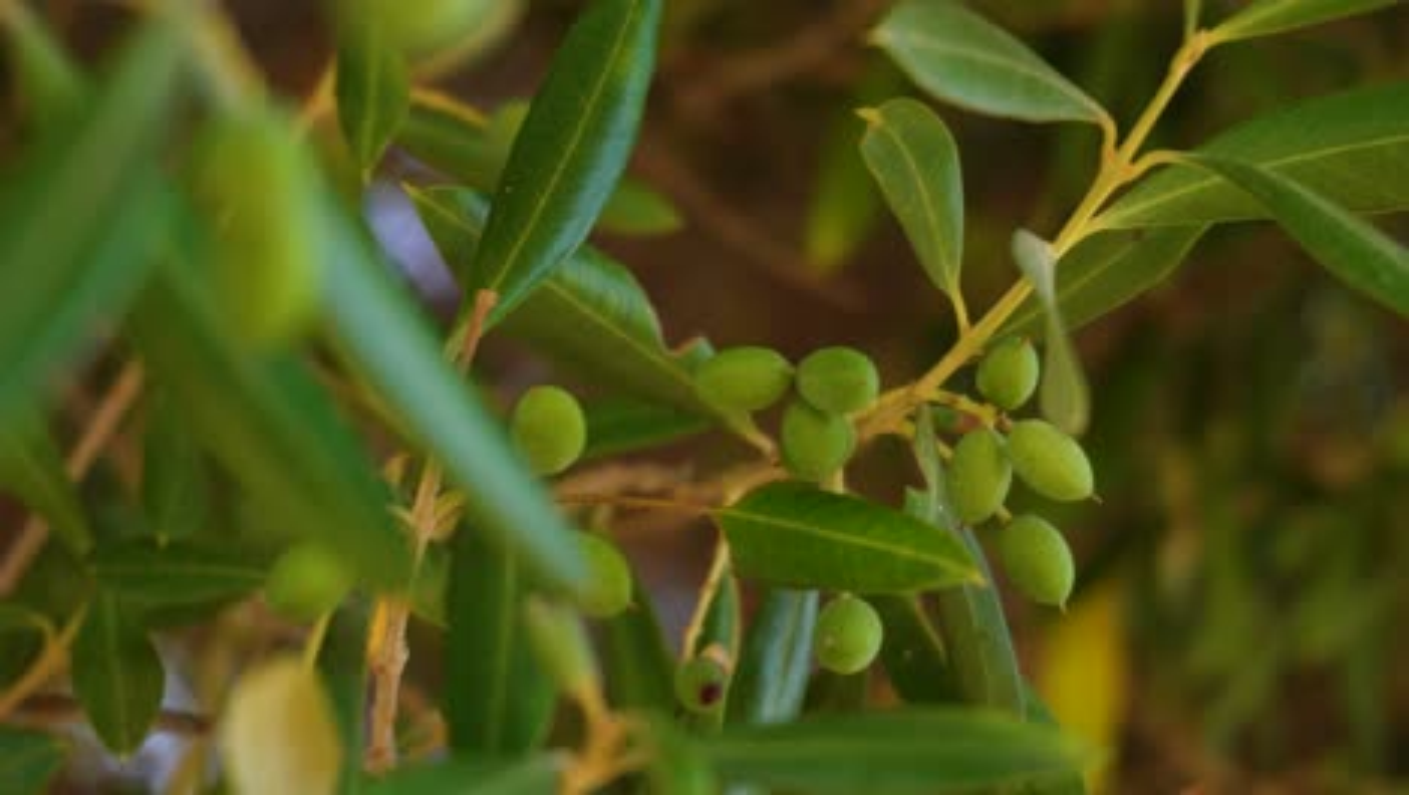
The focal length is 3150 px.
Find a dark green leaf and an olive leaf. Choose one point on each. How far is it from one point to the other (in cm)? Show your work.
Dark green leaf: pixel (441, 408), depth ≈ 30.9 cm
Olive leaf: pixel (919, 185), depth ≈ 43.1 cm
Offset in the image plane ≈ 6.3 cm
Depth offset = 43.1 − 30.9 = 12.2 cm
Straight-line distance = √(offset in the image plane² + depth offset²) = √(6.3² + 12.2²) = 13.7 cm
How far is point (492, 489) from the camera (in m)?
0.311
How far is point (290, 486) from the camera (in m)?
0.312
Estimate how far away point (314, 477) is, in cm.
31.3
